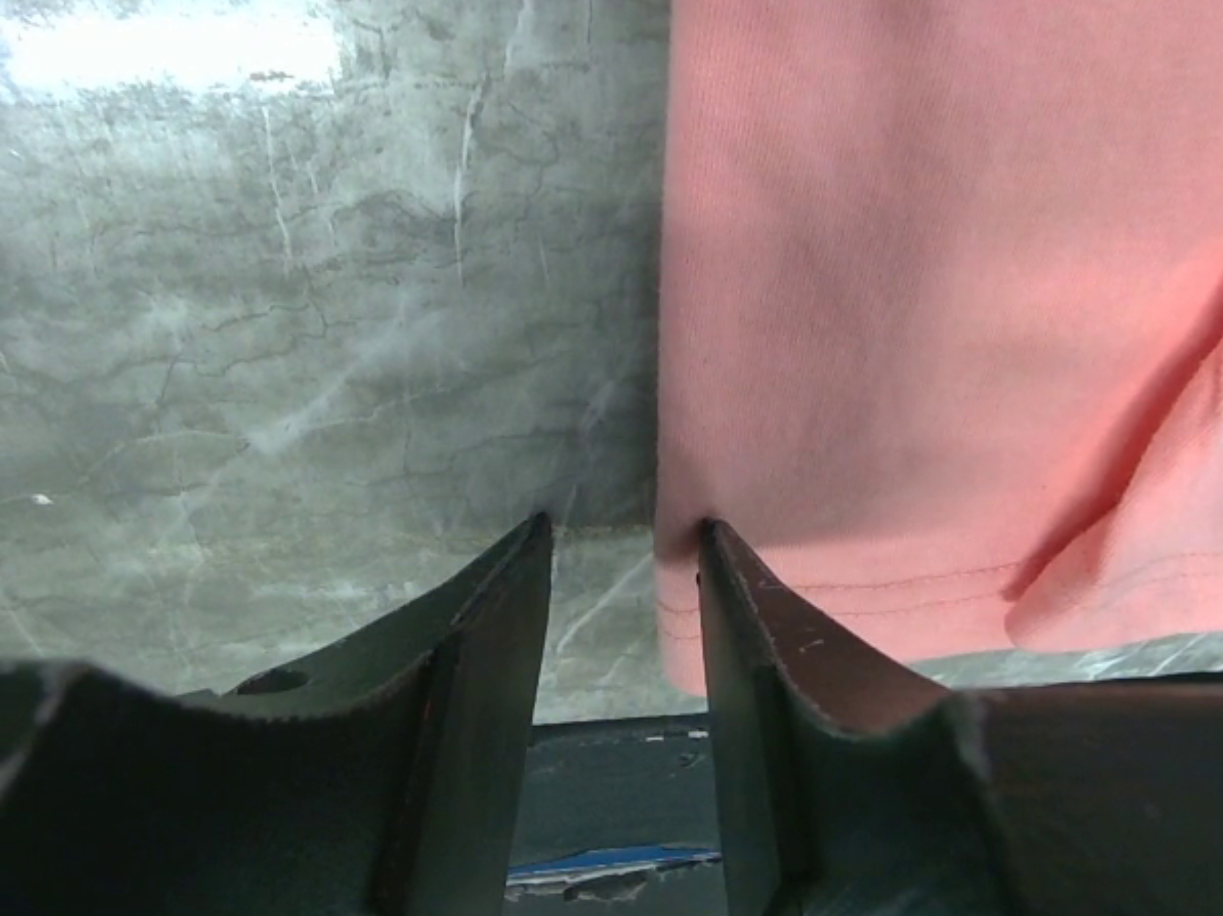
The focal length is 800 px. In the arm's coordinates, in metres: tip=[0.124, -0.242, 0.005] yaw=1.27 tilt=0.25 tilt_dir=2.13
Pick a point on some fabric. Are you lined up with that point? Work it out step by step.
Fabric: pixel (986, 289)
Spot straight below the gripper: (619, 523)
Error right in the picture: about 0.056 m
Error up in the picture: about 0.049 m
Picture right, in the arm's axes = (cos(yaw), sin(yaw)) = (cos(1.27), sin(1.27)) = (0.296, 0.955)
Picture up, in the arm's axes = (-sin(yaw), cos(yaw)) = (-0.955, 0.296)
Move = error right * picture right + error up * picture up = 0.056 * (0.296, 0.955) + 0.049 * (-0.955, 0.296) = (-0.030, 0.068) m
New position = tip + move = (0.124, -0.242) + (-0.030, 0.068) = (0.094, -0.174) m
Distance to move = sqrt((-0.030)^2 + 0.068^2) = 0.074 m
Lined up (within 0.02 m)? 0.074 >= 0.02, so no
